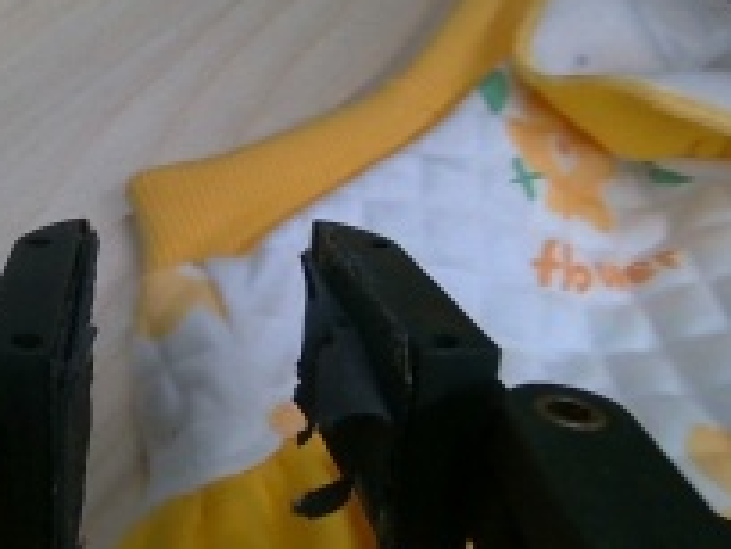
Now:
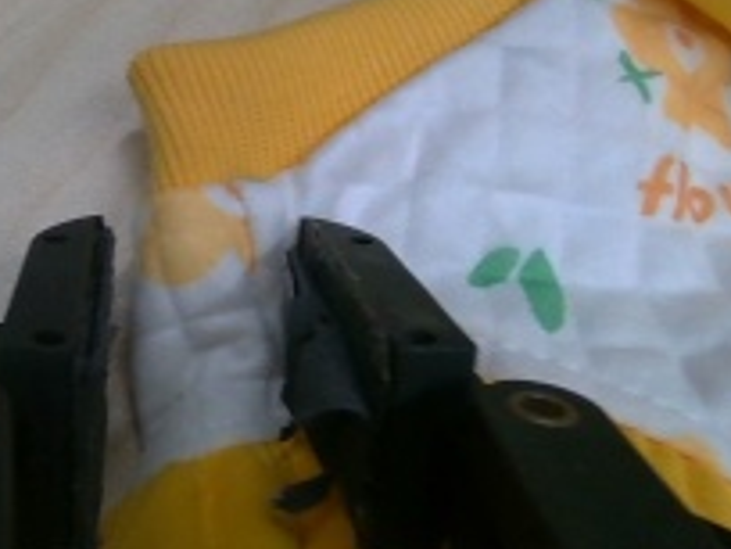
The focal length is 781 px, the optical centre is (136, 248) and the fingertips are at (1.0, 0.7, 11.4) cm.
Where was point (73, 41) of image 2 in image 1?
[82, 157]
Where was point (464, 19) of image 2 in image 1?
[390, 134]
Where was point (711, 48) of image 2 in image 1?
[585, 154]
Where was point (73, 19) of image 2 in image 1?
[82, 139]
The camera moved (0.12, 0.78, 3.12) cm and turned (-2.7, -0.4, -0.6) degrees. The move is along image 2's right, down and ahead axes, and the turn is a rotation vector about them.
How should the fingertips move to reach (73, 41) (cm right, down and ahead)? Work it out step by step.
Match in image 1: (82, 157)
Lens distortion: small
With the camera's turn undone = (82, 157) rotated by (2.7, 0.4, 0.6) degrees = (88, 119)
Shift in y = 119 - 41 = 78 px
Pixels from centre = 119 - 248 = -129 px
Depth = (focal length × move down - pixels from centre × move ahead) / shift = (781 × 0.78 - (-129) × 3.12) / 78 = (609.18 - (-402.48)) / 78 = 1011.66 / 78 = 13.0 cm
Right of the camera = (x - centre x) × depth / focal length = (73 - 136) × 13.0 / 781 = -1.0 cm
Down from the camera = (y - centre y) × depth / focal length = (41 - 248) × 13.0 / 781 = -3.4 cm
From the fingertips = (right, down, depth) - fingertips = (-1.0, -3.4, 13.0) - (1.0, 0.7, 11.4) = (-2.0, -4.1, 1.6) cm
Is that point where the fingertips would close? no
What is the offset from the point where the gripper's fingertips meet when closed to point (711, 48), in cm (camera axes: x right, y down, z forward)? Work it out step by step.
Match in image 1: (585, 154)
Lens distortion: small
With the camera's turn undone = (585, 154) rotated by (2.7, 0.4, 0.6) degrees = (596, 121)
Shift in x = 596 - 711 = -115 px
Pixels from centre = 596 - 136 = 460 px
Depth = (focal length × move right - pixels from centre × move ahead) / shift = (781 × 0.12 - 460 × 3.12) / (-115) = (93.72 - 1435.2) / (-115) = -1341.48 / (-115) = 11.7 cm
Right of the camera = (x - centre x) × depth / focal length = (711 - 136) × 11.7 / 781 = 8.6 cm
Down from the camera = (y - centre y) × depth / focal length = (48 - 248) × 11.7 / 781 = -3.0 cm
From the fingertips = (right, down, depth) - fingertips = (8.6, -3.0, 11.7) - (1.0, 0.7, 11.4) = (7.6, -3.7, 0.3) cm
Is that point where the fingertips would close? no
